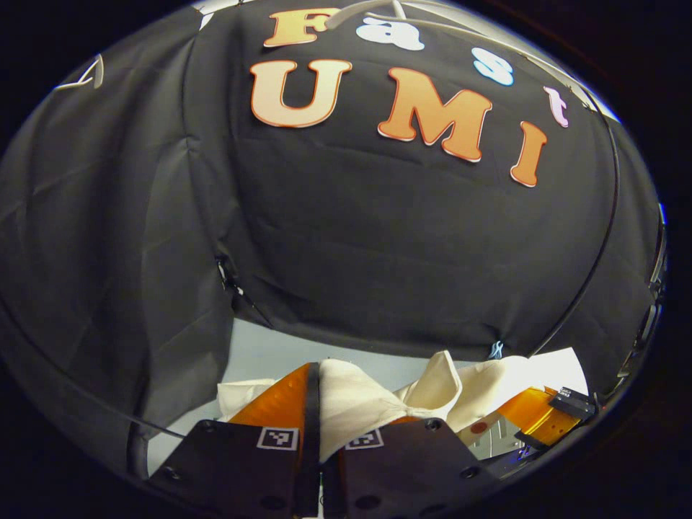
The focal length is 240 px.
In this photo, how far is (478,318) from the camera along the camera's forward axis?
0.93m

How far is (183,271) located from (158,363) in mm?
431

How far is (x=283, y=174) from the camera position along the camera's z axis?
67.7 centimetres

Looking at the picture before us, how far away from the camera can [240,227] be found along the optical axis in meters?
0.86

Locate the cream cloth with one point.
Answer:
[357,404]

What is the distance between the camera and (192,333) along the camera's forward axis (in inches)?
29.60

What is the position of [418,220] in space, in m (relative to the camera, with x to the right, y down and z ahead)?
(0.240, -0.145, 0.724)

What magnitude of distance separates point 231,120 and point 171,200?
37.2 centimetres

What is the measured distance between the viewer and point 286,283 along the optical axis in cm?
97.9

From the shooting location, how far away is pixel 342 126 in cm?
55.0

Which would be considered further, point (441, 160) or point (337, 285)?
point (337, 285)

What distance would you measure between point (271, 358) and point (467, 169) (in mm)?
1180

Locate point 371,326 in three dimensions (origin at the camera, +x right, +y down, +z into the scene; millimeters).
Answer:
(129, 363, 1066)

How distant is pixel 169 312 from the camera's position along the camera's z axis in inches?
25.04

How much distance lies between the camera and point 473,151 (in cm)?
52.5

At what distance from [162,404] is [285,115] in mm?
1243

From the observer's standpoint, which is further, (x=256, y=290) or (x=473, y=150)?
(x=256, y=290)

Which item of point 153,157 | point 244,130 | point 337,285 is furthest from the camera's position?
point 337,285
